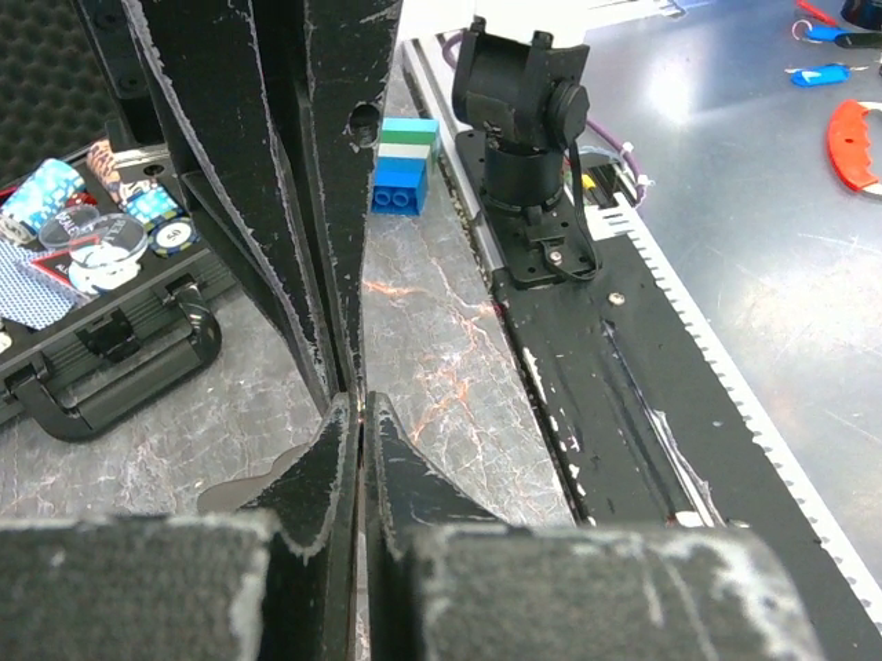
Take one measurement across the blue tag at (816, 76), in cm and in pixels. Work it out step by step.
Real size ≈ 5.3 cm
Endpoints: (791, 80), (850, 71)
Apparent size = √((850 - 791)² + (80 - 71)²) = 60 px
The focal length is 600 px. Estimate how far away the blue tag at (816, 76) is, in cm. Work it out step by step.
Depth = focal length · real size / apparent size = 600 · 5.3 / 60 = 53.0 cm
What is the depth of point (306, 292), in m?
0.14
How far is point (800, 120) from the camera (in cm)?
52.3
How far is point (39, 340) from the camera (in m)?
0.40
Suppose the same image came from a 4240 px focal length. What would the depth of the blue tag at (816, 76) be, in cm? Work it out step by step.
Depth = focal length · real size / apparent size = 4240 · 5.3 / 60 = 374.5 cm
